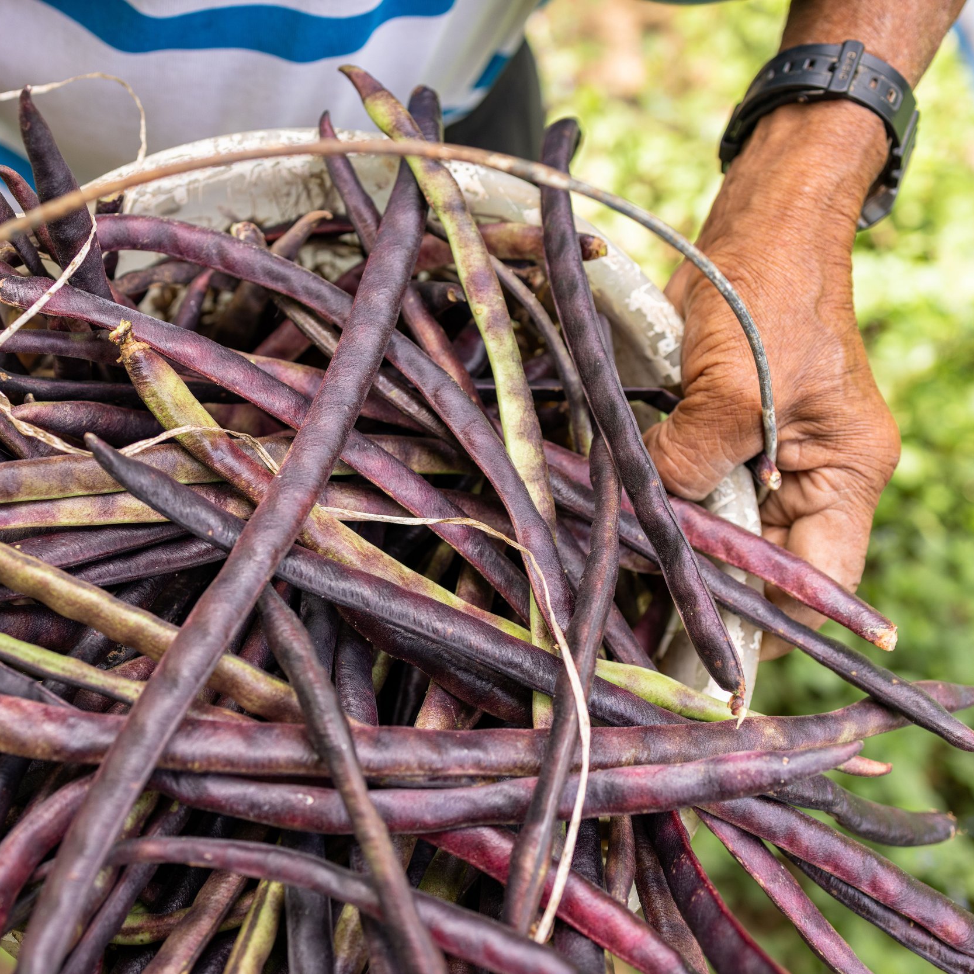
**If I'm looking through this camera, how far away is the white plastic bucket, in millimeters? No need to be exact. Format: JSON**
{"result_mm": 401}

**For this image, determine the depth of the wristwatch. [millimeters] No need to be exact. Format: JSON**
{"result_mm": 410}

